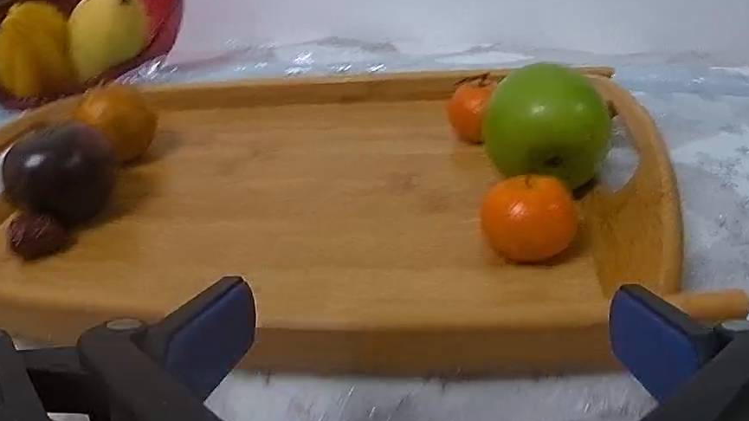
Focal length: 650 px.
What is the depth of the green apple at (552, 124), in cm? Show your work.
Physical span ≈ 5.5 cm
Opposite edges: (485, 111), (610, 135)
Apparent span = √((610 - 485)² + (135 - 111)²) = 127 px
Depth = focal length × physical span / apparent span = 650 × 5.5 / 127 = 28.1 cm
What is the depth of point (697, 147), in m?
0.350
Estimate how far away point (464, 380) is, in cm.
19.6
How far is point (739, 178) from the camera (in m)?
0.312
